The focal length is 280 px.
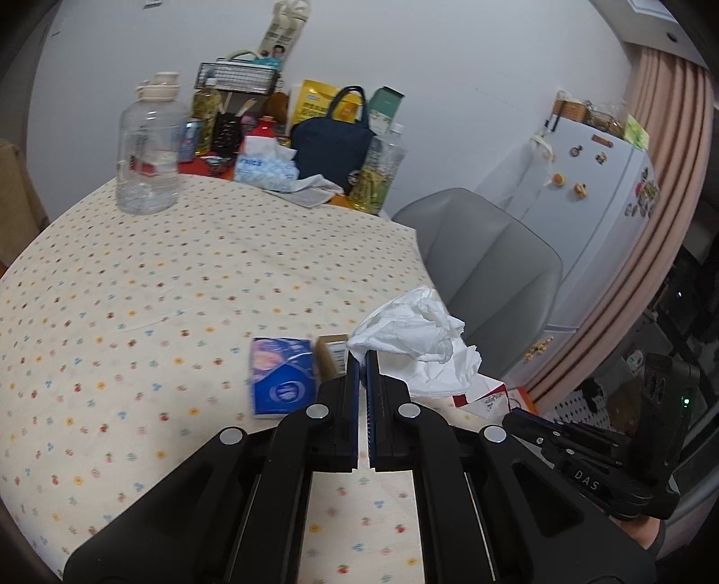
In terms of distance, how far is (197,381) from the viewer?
19.2 centimetres

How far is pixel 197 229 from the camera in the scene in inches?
13.84

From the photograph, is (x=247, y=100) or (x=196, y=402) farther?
(x=247, y=100)

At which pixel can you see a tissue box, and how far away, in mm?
(265, 168), 523 mm

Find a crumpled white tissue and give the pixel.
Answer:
(417, 341)

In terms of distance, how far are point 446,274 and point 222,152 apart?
2.411ft

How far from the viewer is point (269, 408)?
18.7cm

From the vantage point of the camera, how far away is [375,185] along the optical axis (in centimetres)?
62.2

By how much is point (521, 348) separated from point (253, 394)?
52.1 cm

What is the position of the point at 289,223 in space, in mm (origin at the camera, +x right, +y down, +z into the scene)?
(-123, -114, 467)

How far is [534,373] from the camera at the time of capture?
1256mm

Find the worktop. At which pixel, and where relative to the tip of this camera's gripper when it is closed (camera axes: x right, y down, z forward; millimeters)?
[134,269], offset (-266, -57, 117)

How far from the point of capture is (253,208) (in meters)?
0.463

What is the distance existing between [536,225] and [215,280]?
3.969 ft

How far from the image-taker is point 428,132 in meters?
0.943

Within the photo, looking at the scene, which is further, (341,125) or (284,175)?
(341,125)

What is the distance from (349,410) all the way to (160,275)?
0.960 ft

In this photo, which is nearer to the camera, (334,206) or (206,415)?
(206,415)

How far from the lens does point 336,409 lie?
80 mm

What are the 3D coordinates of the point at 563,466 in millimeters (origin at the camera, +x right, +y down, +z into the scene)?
(135, 118, 115)
